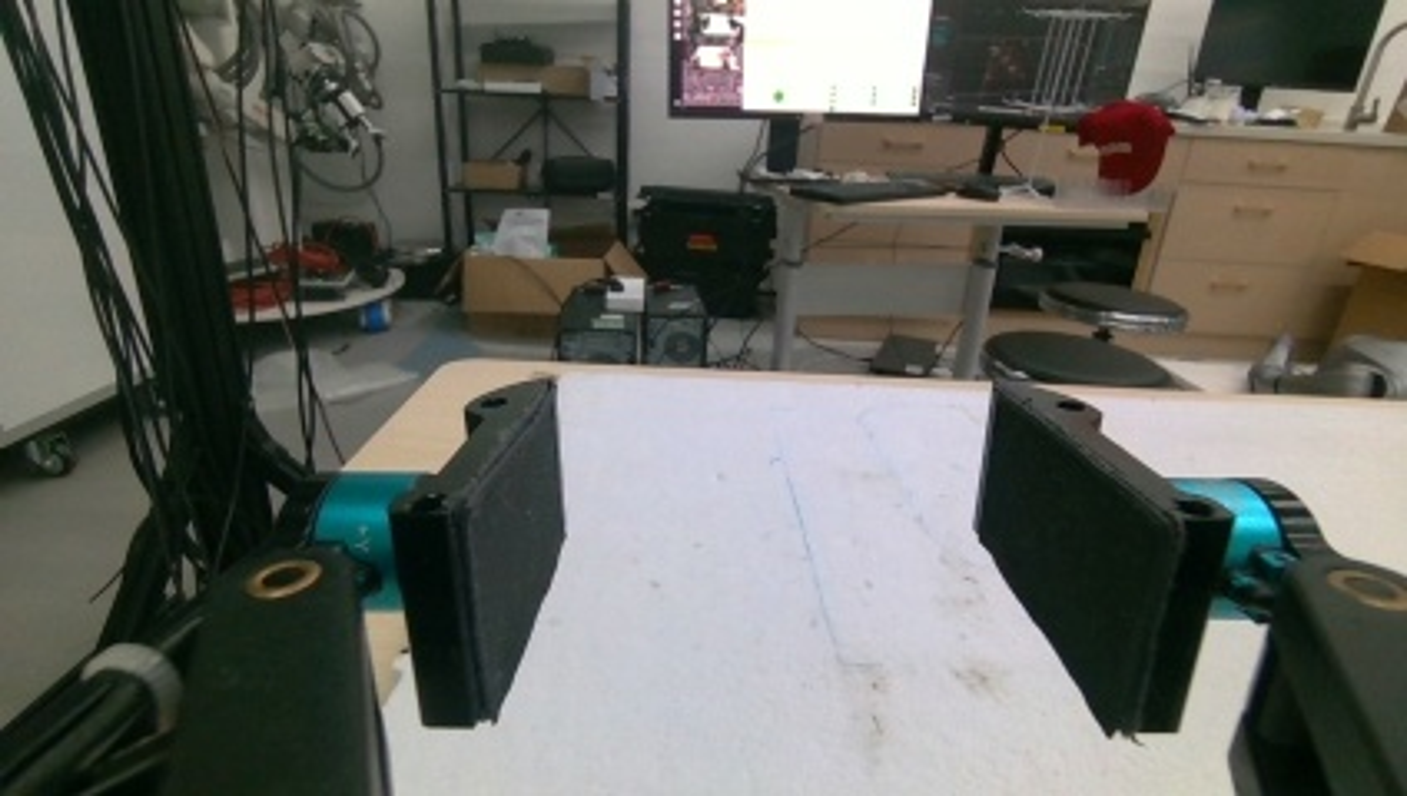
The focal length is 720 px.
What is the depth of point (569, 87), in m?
2.902
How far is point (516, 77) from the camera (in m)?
2.905
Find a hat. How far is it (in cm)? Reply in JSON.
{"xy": [1126, 127], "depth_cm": 157.0}
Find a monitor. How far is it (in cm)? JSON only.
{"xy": [1275, 41], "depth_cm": 273.1}
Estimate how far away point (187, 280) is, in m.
0.997
